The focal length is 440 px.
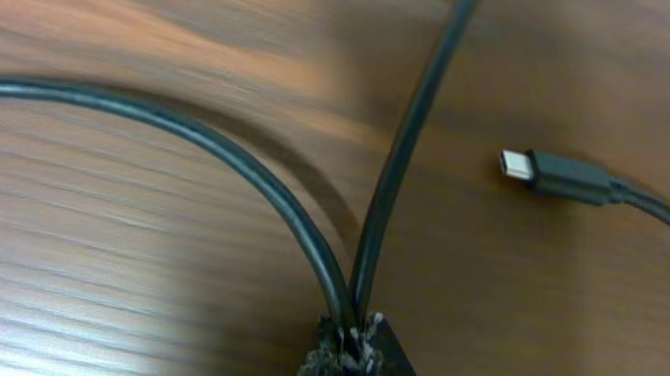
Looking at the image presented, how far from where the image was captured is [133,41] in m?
0.103

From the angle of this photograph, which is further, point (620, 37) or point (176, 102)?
point (620, 37)

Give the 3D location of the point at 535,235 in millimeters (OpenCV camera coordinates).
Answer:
(54, 13, 118)

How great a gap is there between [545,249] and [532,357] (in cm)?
2.8

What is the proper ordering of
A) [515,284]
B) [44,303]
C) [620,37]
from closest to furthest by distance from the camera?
[44,303], [515,284], [620,37]

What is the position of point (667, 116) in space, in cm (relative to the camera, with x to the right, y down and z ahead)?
(10.3, -2.2, 13.4)

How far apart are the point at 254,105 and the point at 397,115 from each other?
0.036 meters

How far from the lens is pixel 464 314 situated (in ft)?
0.360

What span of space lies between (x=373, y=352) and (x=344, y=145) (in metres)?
0.052

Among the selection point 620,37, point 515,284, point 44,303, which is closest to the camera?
point 44,303

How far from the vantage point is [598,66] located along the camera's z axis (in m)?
0.131

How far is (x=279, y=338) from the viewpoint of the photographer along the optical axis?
0.326 ft

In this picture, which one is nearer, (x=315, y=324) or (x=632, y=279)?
(x=315, y=324)

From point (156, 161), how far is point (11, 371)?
0.166 feet

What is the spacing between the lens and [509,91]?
123mm

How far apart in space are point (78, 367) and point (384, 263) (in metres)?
0.069

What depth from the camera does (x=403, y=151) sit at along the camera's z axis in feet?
0.363

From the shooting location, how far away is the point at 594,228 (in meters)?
0.122

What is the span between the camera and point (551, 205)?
0.120m

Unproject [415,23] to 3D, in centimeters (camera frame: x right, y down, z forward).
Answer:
(2.2, -4.5, 12.0)

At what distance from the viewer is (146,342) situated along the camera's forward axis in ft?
0.307

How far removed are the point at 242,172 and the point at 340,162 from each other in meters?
0.025
